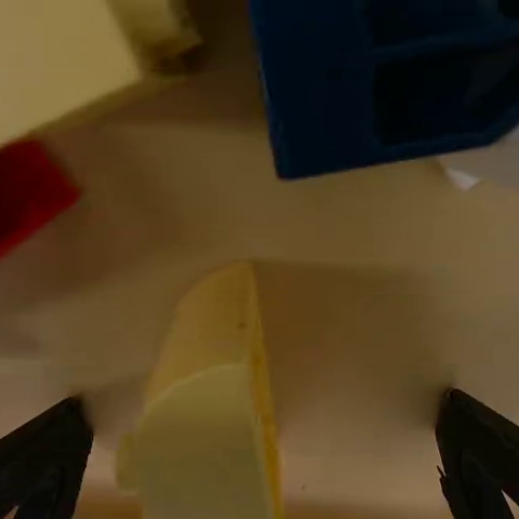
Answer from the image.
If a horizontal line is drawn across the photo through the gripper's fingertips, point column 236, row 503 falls below it.
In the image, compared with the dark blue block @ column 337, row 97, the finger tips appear lower.
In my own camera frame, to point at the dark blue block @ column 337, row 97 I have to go up.
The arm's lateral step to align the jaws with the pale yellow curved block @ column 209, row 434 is 0.3 inches to the left.
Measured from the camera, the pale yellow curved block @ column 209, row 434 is 2.2 inches away.
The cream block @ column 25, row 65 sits 3.2 inches from the gripper's fingertips.
